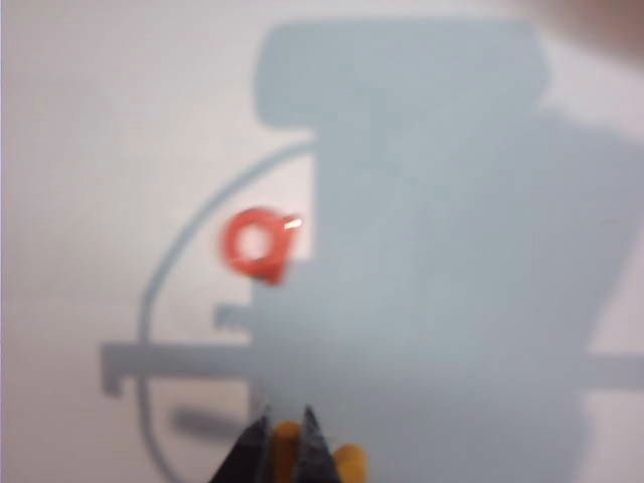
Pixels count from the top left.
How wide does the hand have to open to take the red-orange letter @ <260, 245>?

23 mm wide.

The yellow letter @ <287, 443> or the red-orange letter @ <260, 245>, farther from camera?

The red-orange letter, by depth.

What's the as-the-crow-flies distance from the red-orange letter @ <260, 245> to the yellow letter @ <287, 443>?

Around 62 mm, point to point.

